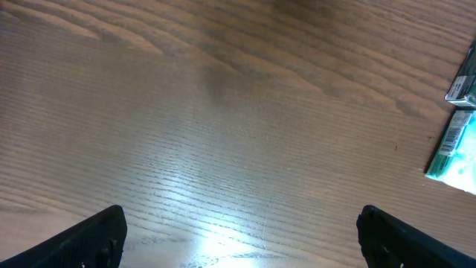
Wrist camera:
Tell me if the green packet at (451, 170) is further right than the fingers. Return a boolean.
True
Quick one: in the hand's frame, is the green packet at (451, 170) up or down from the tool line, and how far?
Down: 6.2 cm
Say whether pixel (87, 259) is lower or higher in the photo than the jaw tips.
Lower
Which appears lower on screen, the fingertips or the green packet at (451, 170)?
The fingertips
